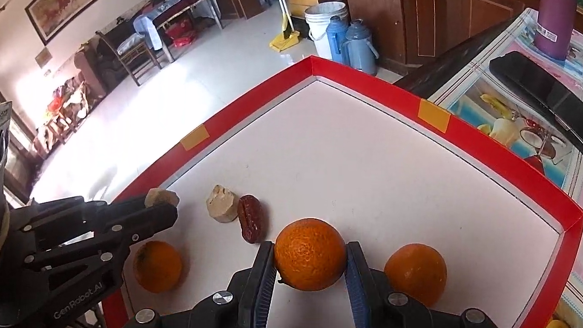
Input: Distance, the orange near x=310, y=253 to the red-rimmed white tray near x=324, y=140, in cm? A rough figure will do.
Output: 11
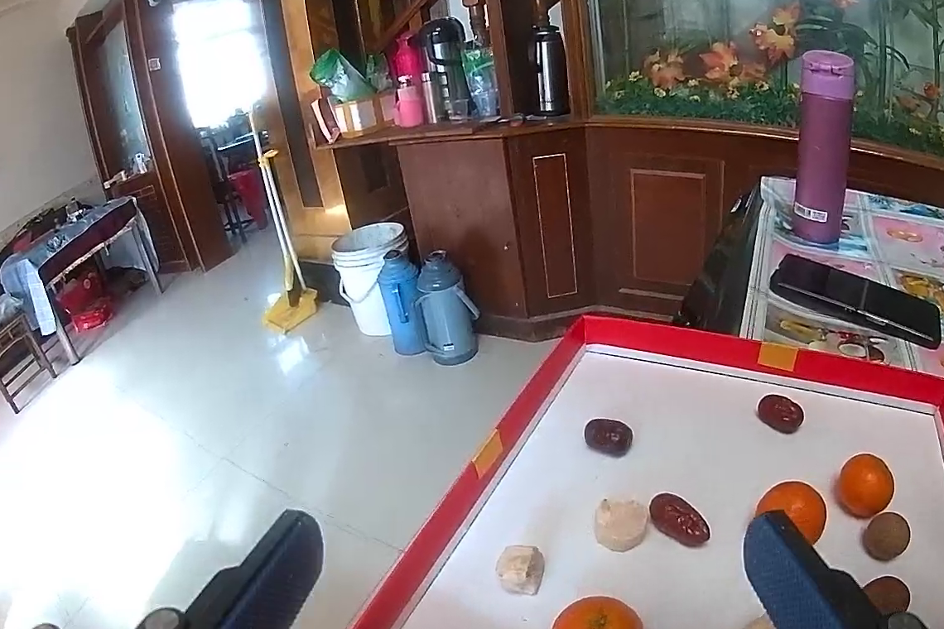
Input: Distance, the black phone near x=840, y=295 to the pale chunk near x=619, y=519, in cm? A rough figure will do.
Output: 32
